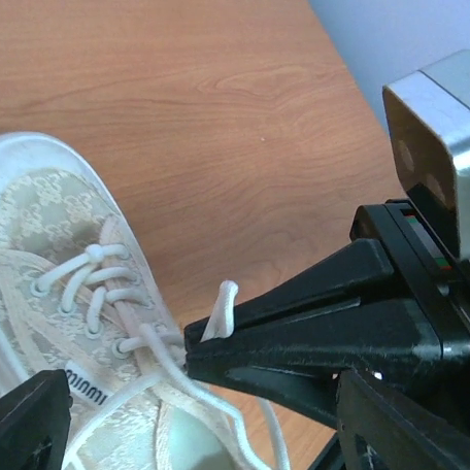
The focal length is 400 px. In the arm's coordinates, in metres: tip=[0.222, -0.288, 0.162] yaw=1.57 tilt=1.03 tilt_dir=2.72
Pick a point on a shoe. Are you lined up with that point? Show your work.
Shoe: pixel (45, 286)
Going straight down, the gripper lands at: (79, 417)
Gap right in the picture ≈ -0.020 m
Gap up in the picture ≈ 0.055 m
Picture right, in the arm's axes = (cos(yaw), sin(yaw)) = (cos(1.57), sin(1.57)) = (0.001, 1.000)
Picture up, in the arm's axes = (-sin(yaw), cos(yaw)) = (-1.000, 0.001)
Move = gap right × picture right + gap up × picture up = -0.020 × (0.001, 1.000) + 0.055 × (-1.000, 0.001) = (-0.055, -0.020) m
New position = tip + move = (0.222, -0.288) + (-0.055, -0.020) = (0.167, -0.308) m
Length of the move = √((-0.055)² + (-0.020)²) = 0.059 m
Lined up (within 0.02 m)? 0.059 ≥ 0.02, so no
